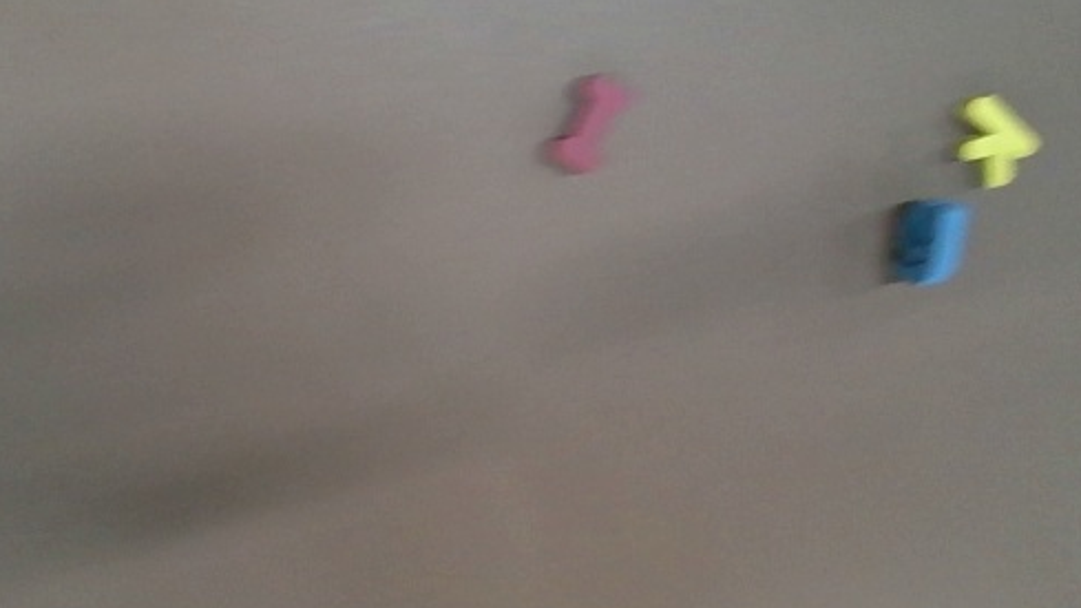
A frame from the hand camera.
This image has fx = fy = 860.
Would you mind estimating how wide the blue letter seen at <931, 239> is in centimeters? Return JSON.
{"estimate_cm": 2.8}
What is the depth value of the pink letter seen at <589, 122> in centimeters? Return JSON.
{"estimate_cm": 30.4}
what is distance between the pink letter seen at <589, 122> and the yellow letter seen at <998, 142>
Measure in centimeters. Return JSON.
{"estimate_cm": 16.5}
